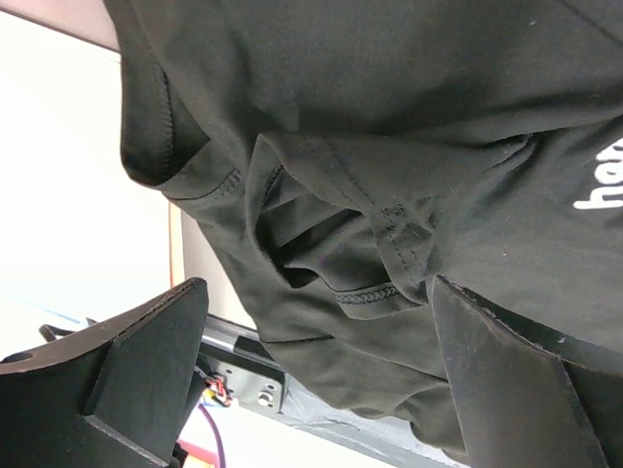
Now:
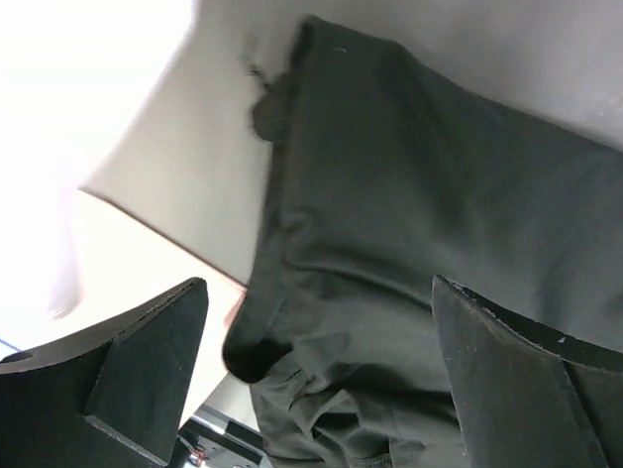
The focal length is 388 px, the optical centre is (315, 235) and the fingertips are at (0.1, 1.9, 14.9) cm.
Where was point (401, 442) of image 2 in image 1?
[392, 234]
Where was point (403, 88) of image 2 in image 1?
out of view
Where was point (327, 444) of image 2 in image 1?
[325, 307]
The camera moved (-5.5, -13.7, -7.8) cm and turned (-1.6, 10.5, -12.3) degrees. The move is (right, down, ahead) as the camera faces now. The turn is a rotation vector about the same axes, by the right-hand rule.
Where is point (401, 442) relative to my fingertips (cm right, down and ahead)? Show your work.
Same point in image 1: (392, 234)
Lens distortion: small
With the camera's turn undone = (392, 234) rotated by (1.6, -10.5, 12.3) degrees = (320, 232)
Disparity in y = 232 - 442 = -210 px
Pixels from centre = 232 - 235 = -3 px
Depth = (focal length * move down - pixels from centre * move ahead) / disparity = (388 * (-13.7) - (-3) * (-7.8)) / (-210) = (-5315.6 - 23.4) / (-210) = -5339 / (-210) = 25.4 cm
Right of the camera: about 5.7 cm
Down from the camera: about 13.7 cm
Offset = (right, down, depth) - fingertips = (5.7, 13.7, 25.4) - (0.1, 1.9, 14.9) = (5.6, 11.8, 10.5) cm
Would closing now pinch that exact spot? no
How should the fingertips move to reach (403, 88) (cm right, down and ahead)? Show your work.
Same point in image 1: out of view, so can't triangulate
Depth by eye: about 13.1 cm
Right of the camera = (x - centre x) * depth / focal length = (403 - 315) * 13.1 / 388 = 3.0 cm
Down from the camera = (y - centre y) * depth / focal length = (88 - 235) * 13.1 / 388 = -5.0 cm
Offset = (right, down, depth) - fingertips = (3.0, -5.0, 13.1) - (0.1, 1.9, 14.9) = (2.9, -6.9, -1.8) cm
Would closing now pinch that exact spot? no
